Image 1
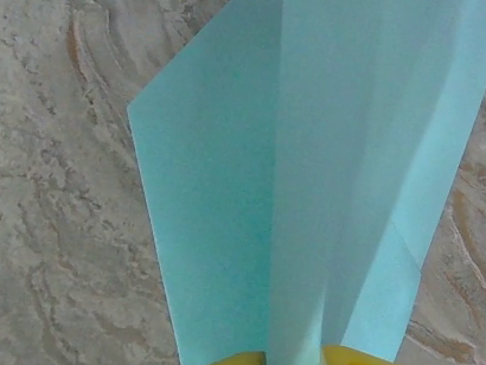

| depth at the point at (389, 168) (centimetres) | 12.7 |
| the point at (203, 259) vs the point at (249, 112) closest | point at (203, 259) |
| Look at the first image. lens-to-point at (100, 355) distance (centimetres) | 10.9 |
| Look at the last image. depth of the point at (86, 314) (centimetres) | 11.3 |
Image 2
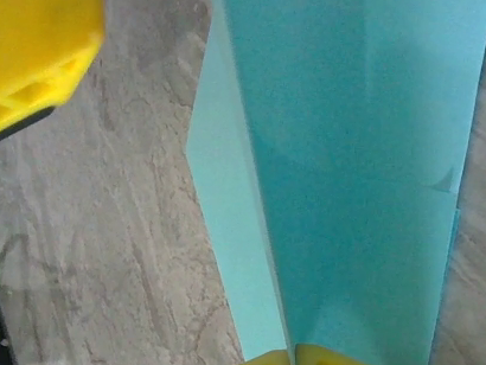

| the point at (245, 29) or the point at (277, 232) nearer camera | point at (277, 232) |
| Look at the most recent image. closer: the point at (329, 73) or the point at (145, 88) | point at (329, 73) |
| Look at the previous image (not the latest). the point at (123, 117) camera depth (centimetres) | 13.9 |
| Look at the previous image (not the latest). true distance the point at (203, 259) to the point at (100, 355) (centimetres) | 3.3 |
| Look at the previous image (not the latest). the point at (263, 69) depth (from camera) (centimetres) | 15.2 |
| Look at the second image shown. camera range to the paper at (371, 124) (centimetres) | 9.9 |
